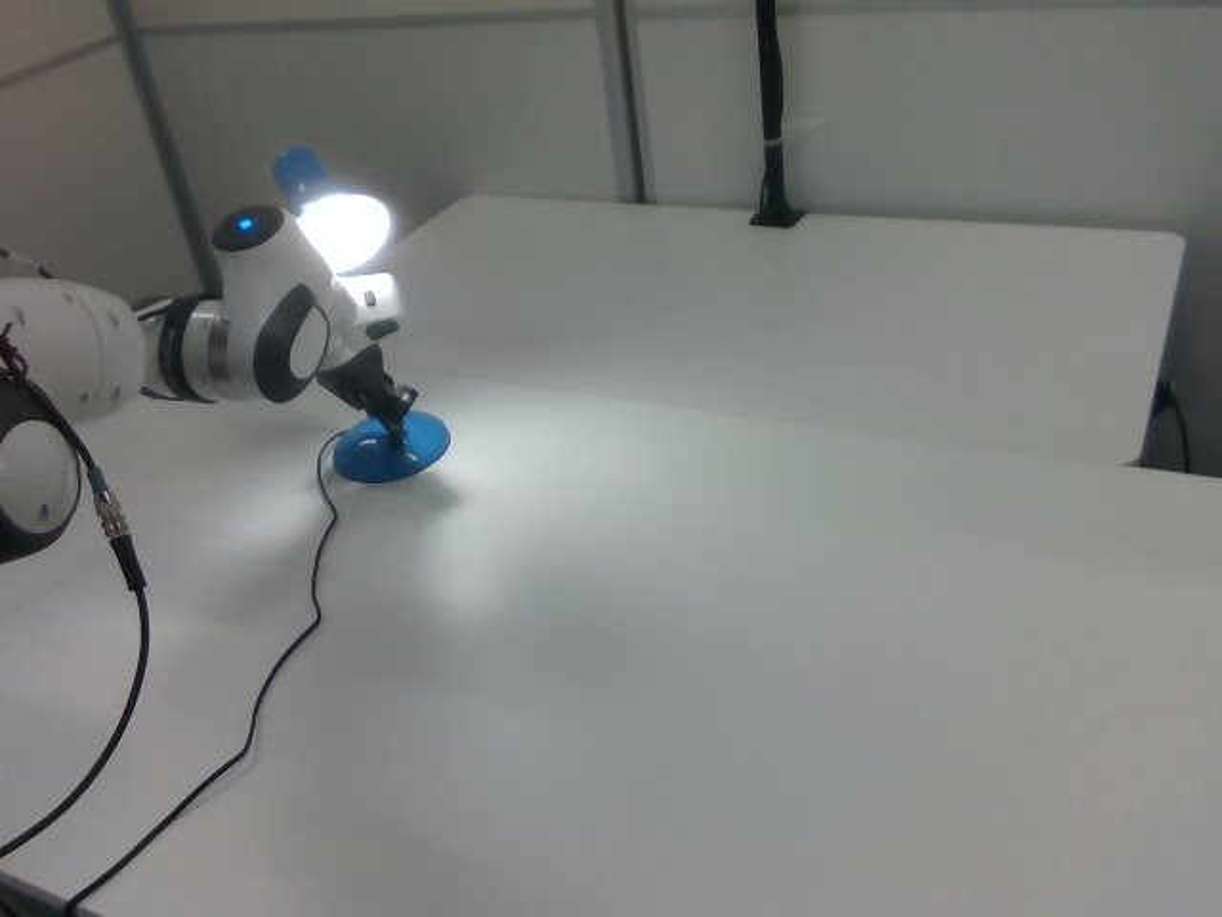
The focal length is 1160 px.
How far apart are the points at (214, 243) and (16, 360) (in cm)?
33.3
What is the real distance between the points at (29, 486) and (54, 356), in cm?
13.9
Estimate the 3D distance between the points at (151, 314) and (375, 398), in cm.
27.2
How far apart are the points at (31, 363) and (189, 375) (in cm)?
29.4
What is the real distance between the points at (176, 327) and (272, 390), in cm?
10.6
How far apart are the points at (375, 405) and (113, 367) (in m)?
0.463
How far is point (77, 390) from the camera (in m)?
0.814
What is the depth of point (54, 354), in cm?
78.8
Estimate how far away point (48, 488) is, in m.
0.697
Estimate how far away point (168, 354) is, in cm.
106.5
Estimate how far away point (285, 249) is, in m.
1.065
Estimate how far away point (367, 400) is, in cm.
127.2
